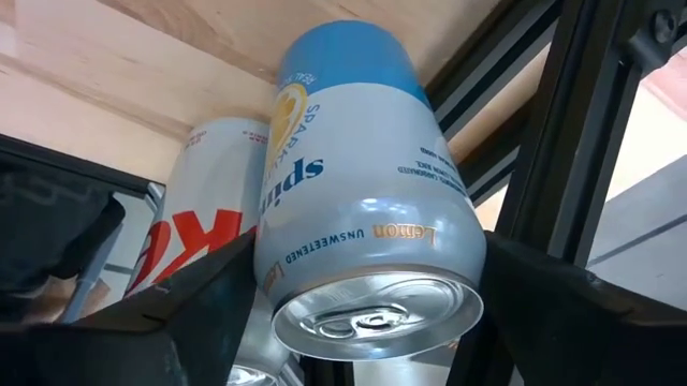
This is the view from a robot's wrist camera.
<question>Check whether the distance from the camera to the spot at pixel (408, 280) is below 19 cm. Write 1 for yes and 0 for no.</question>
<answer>1</answer>
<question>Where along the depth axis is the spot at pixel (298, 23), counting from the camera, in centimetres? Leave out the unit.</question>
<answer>15.0</answer>
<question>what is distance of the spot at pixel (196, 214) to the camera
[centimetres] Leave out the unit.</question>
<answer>13.0</answer>
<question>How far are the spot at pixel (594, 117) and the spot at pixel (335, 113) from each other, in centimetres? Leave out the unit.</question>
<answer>7.3</answer>
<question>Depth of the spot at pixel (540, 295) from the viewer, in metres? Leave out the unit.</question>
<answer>0.076</answer>
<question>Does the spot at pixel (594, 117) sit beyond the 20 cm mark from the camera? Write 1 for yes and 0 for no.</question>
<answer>0</answer>
